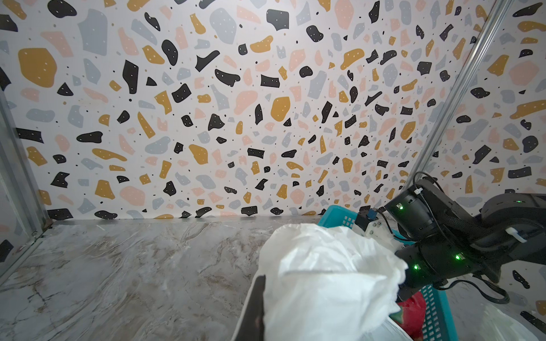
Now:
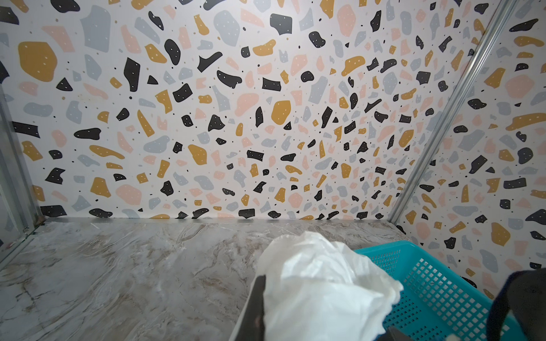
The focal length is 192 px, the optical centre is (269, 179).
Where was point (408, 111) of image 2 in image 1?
[409, 102]
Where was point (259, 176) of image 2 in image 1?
[260, 174]
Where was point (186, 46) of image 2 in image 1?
[183, 46]
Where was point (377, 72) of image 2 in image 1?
[377, 64]
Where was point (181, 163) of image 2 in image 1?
[183, 163]
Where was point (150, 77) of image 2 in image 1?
[149, 78]
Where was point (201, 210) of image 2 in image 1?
[204, 209]
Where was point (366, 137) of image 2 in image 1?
[367, 131]
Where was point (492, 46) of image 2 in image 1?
[495, 33]
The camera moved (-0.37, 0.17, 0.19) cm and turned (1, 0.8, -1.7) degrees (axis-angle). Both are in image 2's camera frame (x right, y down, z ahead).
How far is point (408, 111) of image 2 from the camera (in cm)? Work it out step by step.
In image 1: (409, 102)
Lens distortion: small
Without the rotation = (409, 102) rotated by (-1, -0.8, 1.7) degrees = (406, 111)
Disparity in x = 406 - 408 = -2 px, too small to triangulate
Estimated depth: about 65.8 cm
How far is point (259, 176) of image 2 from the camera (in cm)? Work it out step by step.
In image 1: (260, 174)
Lens distortion: small
Without the rotation = (260, 174) rotated by (-1, -0.8, 1.7) degrees = (257, 177)
Disparity in x = 257 - 259 = -2 px, too small to triangulate
Estimated depth: about 60.8 cm
